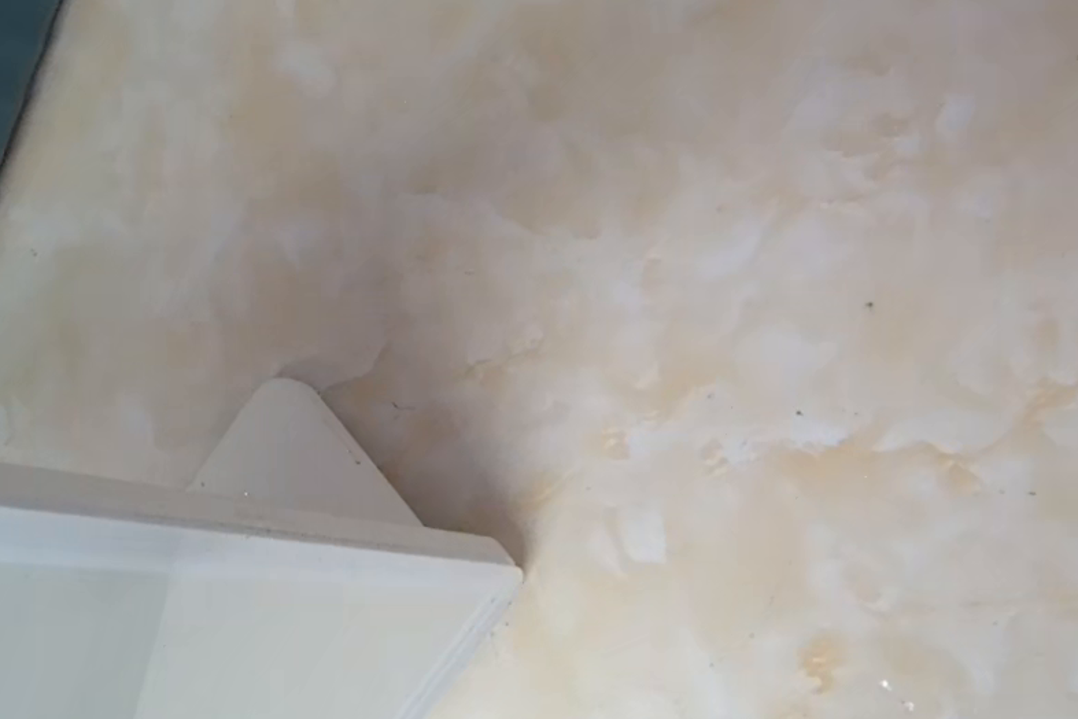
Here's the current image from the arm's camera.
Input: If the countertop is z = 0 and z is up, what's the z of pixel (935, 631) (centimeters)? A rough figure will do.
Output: 0 centimetres
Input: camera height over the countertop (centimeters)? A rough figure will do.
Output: 29 centimetres
